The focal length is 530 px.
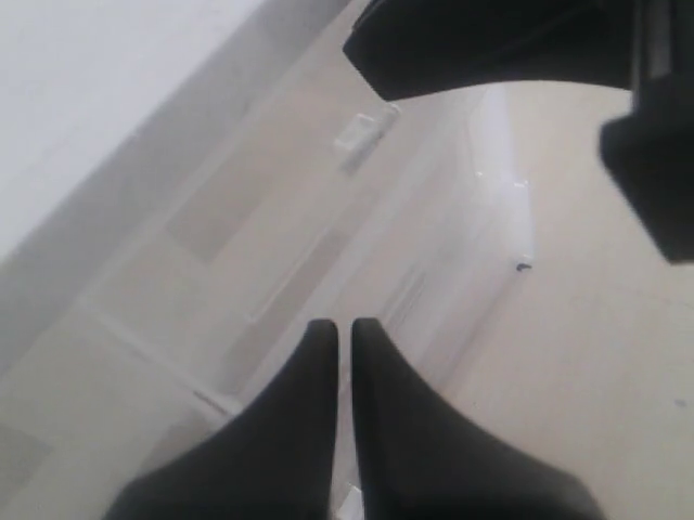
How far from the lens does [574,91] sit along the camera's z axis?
1.308 feet

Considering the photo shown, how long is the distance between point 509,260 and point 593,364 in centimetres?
7.8

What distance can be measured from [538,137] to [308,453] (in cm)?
36.3

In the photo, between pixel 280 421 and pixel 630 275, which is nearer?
pixel 280 421

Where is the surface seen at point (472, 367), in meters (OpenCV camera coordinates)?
(0.071, 0.074, 0.300)

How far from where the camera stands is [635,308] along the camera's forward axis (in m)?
0.29

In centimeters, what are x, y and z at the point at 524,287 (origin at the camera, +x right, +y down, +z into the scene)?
(10.7, 3.1, 31.8)

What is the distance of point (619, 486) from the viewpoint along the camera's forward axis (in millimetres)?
245

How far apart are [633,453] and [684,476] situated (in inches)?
0.84

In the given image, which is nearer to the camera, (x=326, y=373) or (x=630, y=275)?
(x=326, y=373)

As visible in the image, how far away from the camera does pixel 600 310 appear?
0.30 meters

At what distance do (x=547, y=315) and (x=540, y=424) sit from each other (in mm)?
61

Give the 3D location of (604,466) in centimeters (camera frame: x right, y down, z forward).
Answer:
(12.1, 10.8, 25.2)

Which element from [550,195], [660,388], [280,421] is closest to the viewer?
[280,421]

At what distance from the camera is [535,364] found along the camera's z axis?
0.29 meters

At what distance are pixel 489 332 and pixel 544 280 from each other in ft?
0.15

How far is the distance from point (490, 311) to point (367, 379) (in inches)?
9.63

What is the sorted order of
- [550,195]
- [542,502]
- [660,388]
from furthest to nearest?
[550,195]
[660,388]
[542,502]

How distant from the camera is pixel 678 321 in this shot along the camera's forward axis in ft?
0.92

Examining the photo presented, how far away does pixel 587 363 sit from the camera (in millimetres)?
282

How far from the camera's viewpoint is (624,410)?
0.26 meters

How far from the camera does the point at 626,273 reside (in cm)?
30.3
